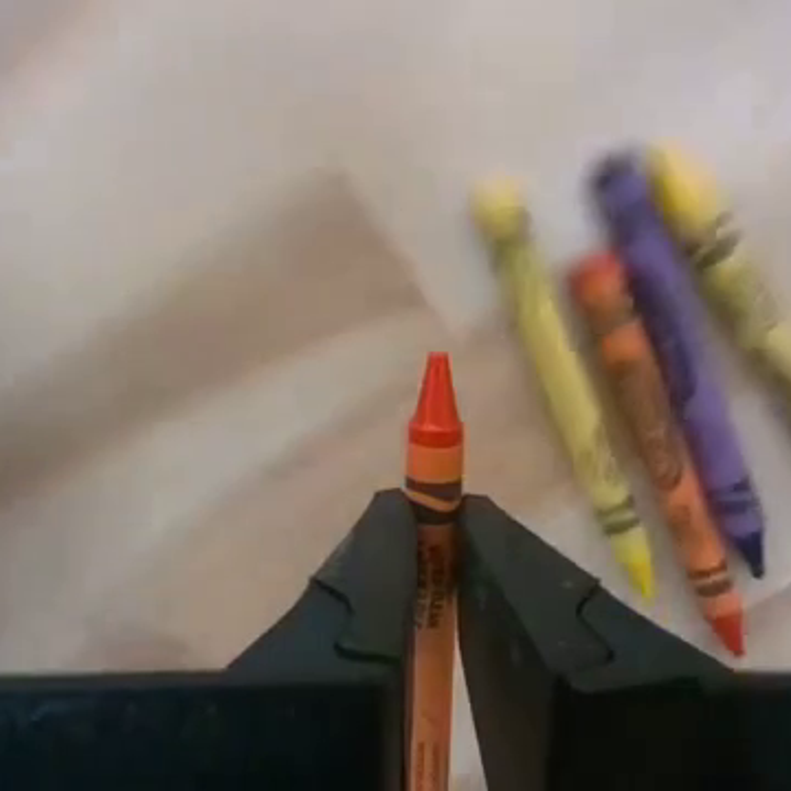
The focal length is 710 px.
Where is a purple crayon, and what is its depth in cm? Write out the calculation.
Position in the image: (664, 295)
Edge pixels: (612, 156), (764, 561)
Apparent size = sqrt((764 - 612)^2 + (561 - 156)^2) = 433 px
Physical size: about 8.9 cm
Distance from the camera = focal length * physical size / apparent size = 710 * 8.9 / 433 = 14.6 cm
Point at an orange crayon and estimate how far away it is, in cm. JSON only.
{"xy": [596, 277], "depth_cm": 13.8}
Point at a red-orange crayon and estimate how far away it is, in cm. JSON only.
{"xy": [436, 427], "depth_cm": 9.6}
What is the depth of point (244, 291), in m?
0.144
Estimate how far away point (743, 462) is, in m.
0.146
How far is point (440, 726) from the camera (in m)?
0.101
